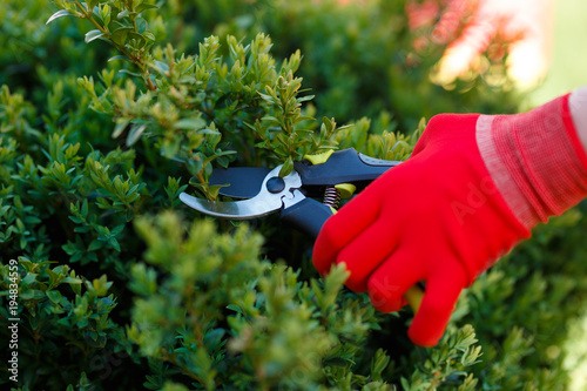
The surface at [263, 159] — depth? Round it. 52 centimeters.
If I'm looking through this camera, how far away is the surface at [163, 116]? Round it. 39 centimeters.
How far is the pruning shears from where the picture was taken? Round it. 46 centimeters.
